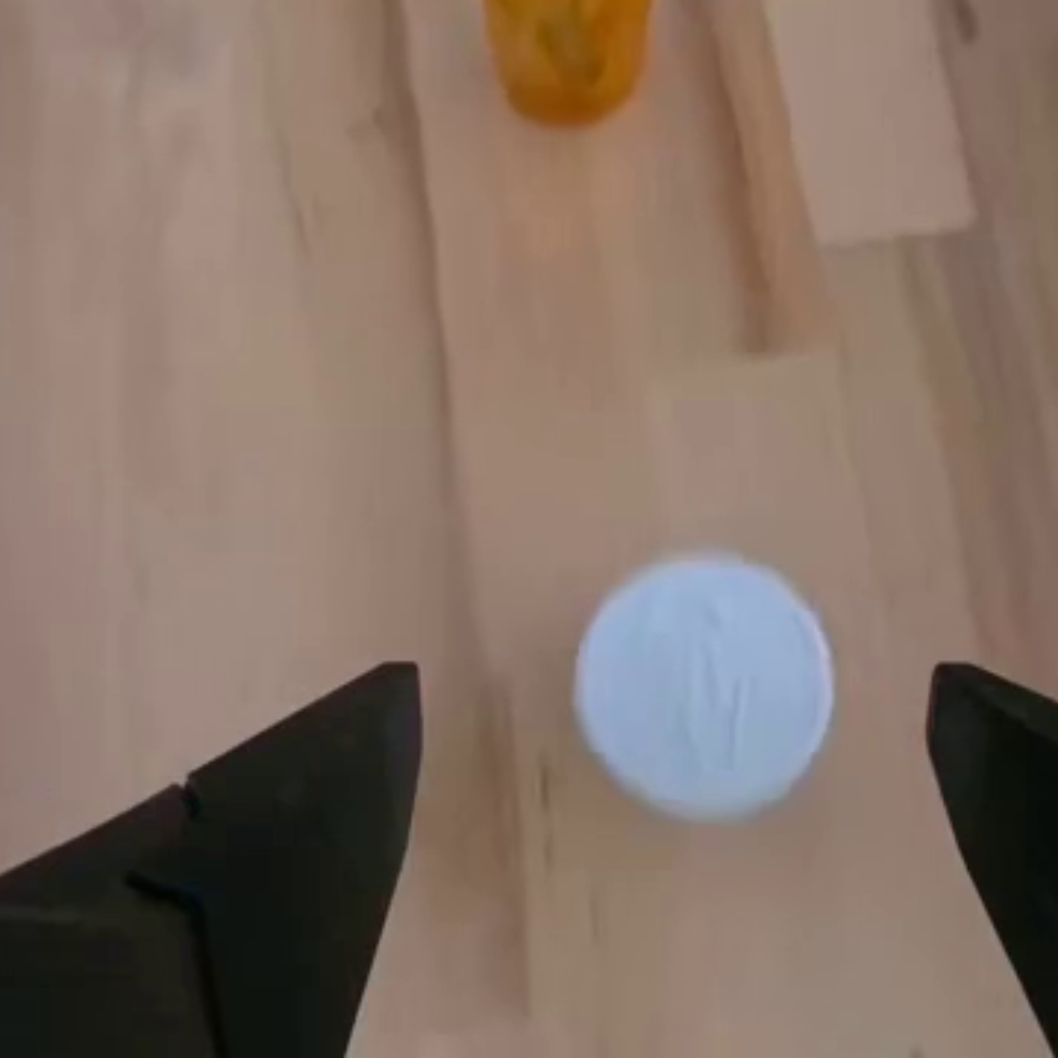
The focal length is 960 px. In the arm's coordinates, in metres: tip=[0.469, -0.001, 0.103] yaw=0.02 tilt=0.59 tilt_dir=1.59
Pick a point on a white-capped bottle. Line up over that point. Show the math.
White-capped bottle: at (703, 686)
Spot straight below the gripper: (665, 711)
Offset right in the image: about 0.005 m
Offset up in the image: about 0.004 m
Image right, in the arm's axes = (cos(yaw), sin(yaw)) = (cos(0.02), sin(0.02)) = (1.000, 0.020)
Image up, in the arm's axes = (-sin(yaw), cos(yaw)) = (-0.020, 1.000)
Move = offset right * image right + offset up * image up = 0.005 * (1.000, 0.020) + 0.004 * (-0.020, 1.000) = (0.005, 0.004) m
New position = tip + move = (0.469, -0.001) + (0.005, 0.004) = (0.474, 0.003) m
Length of the move = sqrt(0.005^2 + 0.004^2) = 0.006 m
Lined up to begin with (within 0.02 m)? 0.006 < 0.02, so yes
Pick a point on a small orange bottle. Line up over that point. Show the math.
Small orange bottle: at (565, 54)
Spot straight below the gripper: (665, 711)
Offset right in the image: about -0.018 m
Offset up in the image: about 0.146 m
Image right, in the arm's axes = (cos(yaw), sin(yaw)) = (cos(0.02), sin(0.02)) = (1.000, 0.020)
Image up, in the arm's axes = (-sin(yaw), cos(yaw)) = (-0.020, 1.000)
Move = offset right * image right + offset up * image up = -0.018 * (1.000, 0.020) + 0.146 * (-0.020, 1.000) = (-0.021, 0.146) m
New position = tip + move = (0.469, -0.001) + (-0.021, 0.146) = (0.448, 0.145) m
Length of the move = sqrt((-0.021)^2 + 0.146^2) = 0.148 m
Lined up to begin with (within 0.02 m)? 0.148 >= 0.02, so no
